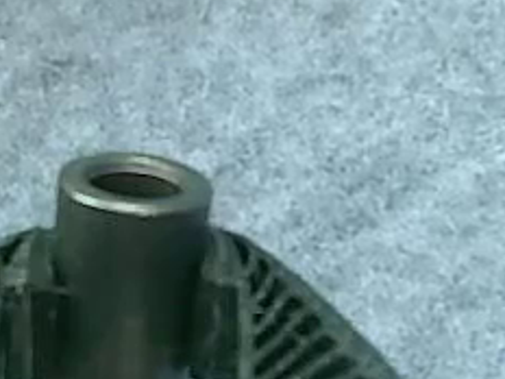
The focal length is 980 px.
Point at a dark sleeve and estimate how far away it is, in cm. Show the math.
Pixel: (125, 334)
Edge pixels: (49, 303), (196, 324)
Apparent span = √((196 − 49)² + (324 − 303)²) = 148 px
Actual span ≈ 1.8 cm
Distance = focal length × actual span ÷ apparent span = 980 × 1.8 ÷ 148 = 11.9 cm
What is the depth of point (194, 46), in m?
0.205
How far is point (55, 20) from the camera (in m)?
0.216
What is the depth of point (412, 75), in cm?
19.0
